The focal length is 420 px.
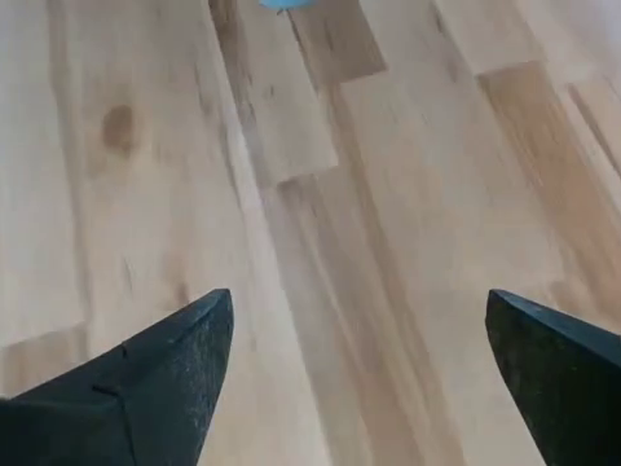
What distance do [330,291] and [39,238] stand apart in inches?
5.81

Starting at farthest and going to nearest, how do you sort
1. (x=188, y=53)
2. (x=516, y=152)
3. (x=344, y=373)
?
1. (x=188, y=53)
2. (x=516, y=152)
3. (x=344, y=373)

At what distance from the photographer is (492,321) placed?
0.337ft

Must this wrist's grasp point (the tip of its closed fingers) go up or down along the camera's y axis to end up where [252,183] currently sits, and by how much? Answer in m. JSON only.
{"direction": "up", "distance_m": 0.044}

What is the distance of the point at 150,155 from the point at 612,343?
0.702 feet

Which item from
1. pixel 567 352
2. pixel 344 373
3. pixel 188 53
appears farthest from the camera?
pixel 188 53

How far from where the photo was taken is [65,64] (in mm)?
250

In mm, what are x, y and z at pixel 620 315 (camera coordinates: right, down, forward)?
(138, 36, 180)

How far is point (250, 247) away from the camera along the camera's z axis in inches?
8.01

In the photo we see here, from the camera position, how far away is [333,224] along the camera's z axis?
8.05 inches

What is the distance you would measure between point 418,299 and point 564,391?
0.373 feet

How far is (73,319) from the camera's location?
7.78 inches

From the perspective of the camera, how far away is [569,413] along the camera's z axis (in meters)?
0.07

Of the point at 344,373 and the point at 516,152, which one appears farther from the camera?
the point at 516,152

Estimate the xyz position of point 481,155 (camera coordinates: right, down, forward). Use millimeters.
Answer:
(88, -39, 211)

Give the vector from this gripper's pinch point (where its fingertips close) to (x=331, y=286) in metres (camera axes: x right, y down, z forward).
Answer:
(-0.004, 0.006, 0.086)

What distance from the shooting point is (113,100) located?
23.9 centimetres

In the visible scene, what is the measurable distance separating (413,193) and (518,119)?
0.235 ft

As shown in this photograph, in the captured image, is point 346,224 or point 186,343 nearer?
point 186,343

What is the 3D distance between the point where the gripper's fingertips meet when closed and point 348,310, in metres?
0.08

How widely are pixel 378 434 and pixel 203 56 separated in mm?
218

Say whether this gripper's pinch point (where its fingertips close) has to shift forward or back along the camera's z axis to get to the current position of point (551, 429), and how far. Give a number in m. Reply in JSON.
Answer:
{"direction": "back", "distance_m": 0.029}

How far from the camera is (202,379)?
0.09m

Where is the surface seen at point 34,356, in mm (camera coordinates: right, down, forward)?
(-125, 56, 193)

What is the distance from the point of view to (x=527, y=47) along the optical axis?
232mm

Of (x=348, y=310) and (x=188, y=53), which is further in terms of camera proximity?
(x=188, y=53)

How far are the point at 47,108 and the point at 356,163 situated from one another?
17.7 cm
